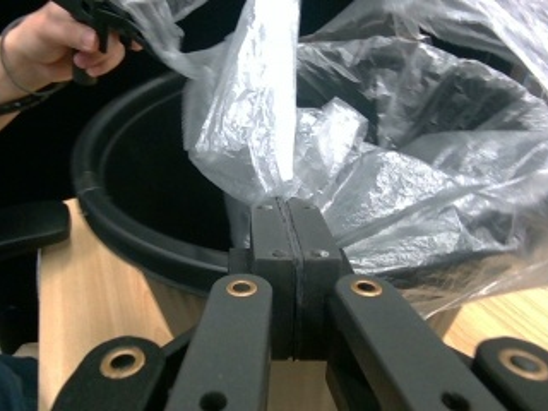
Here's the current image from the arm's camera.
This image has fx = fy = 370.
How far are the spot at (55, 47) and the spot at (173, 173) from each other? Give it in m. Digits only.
0.216
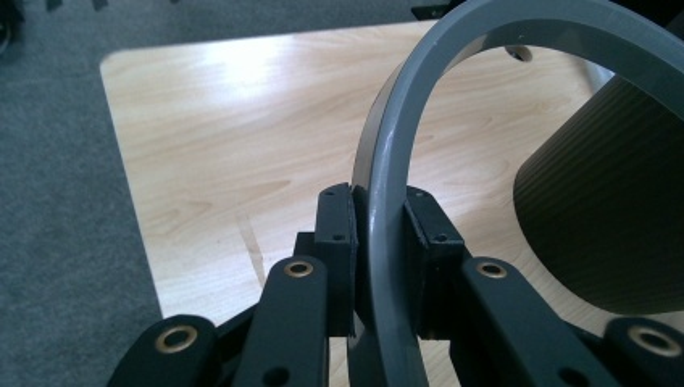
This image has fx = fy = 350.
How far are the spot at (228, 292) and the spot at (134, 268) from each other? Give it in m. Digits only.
0.743
